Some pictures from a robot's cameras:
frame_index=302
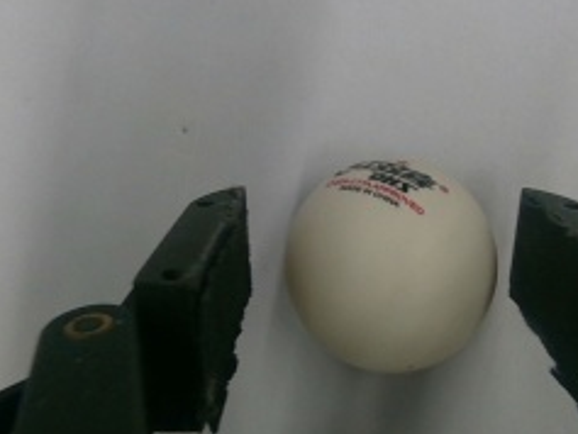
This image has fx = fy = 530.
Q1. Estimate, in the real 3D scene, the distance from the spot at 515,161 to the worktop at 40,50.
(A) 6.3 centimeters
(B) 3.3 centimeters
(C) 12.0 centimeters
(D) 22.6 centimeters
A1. C

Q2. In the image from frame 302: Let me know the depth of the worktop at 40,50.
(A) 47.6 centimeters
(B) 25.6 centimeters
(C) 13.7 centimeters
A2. C

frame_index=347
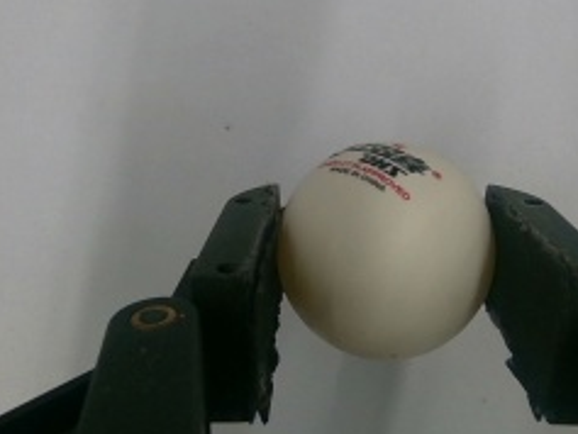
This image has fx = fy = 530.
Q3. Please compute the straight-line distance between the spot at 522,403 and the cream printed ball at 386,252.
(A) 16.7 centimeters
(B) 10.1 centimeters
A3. B

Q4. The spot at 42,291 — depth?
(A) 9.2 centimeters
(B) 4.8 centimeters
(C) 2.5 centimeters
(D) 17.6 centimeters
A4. D

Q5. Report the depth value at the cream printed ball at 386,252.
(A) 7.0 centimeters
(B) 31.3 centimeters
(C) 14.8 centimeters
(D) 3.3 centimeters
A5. A

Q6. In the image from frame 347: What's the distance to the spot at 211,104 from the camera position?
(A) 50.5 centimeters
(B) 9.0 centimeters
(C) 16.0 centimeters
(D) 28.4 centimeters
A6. C

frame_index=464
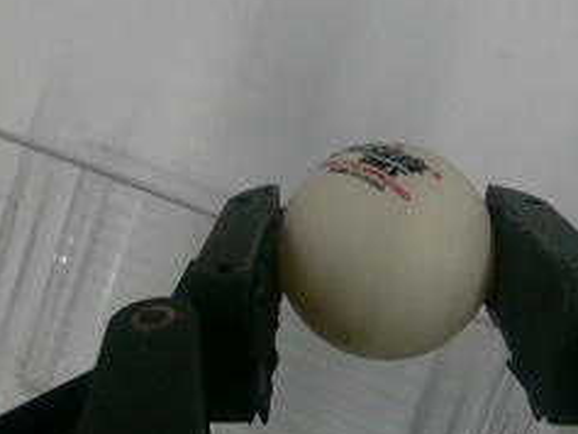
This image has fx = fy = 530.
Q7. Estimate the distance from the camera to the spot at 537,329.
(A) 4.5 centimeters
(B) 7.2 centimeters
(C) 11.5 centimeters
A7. B

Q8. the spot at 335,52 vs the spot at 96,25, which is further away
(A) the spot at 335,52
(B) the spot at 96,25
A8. B

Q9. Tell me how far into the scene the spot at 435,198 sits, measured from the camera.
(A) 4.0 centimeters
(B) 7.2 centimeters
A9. B

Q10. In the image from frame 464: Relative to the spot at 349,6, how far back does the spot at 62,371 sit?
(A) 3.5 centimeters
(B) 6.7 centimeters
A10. B

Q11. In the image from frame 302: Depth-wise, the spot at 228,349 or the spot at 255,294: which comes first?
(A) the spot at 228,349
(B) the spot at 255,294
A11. A

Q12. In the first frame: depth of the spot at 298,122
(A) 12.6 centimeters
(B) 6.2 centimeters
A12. A

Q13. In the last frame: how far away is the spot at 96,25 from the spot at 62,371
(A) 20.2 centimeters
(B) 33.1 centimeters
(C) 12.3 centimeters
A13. A

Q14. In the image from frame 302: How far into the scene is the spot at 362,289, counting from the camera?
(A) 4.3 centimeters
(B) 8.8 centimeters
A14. B

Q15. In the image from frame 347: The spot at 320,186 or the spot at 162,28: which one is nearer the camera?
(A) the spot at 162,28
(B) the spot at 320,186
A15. B

